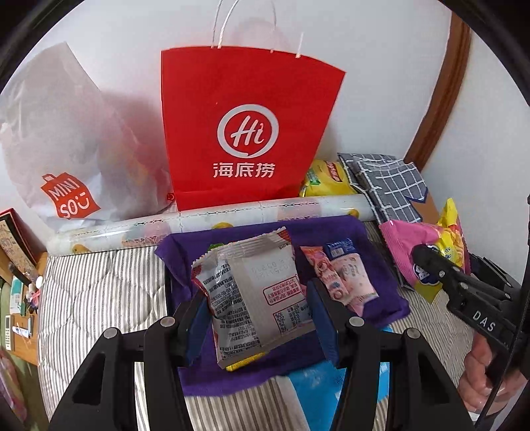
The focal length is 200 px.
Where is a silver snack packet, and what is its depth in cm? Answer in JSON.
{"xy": [255, 292], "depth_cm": 10.2}
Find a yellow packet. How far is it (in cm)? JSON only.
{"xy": [328, 179], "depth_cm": 40.7}
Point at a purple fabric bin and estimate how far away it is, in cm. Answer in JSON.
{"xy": [366, 260], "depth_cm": 31.7}
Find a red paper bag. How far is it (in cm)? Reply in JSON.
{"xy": [245, 133], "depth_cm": 25.2}
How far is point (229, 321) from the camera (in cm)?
9.7
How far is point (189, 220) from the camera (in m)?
0.277
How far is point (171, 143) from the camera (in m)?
0.235
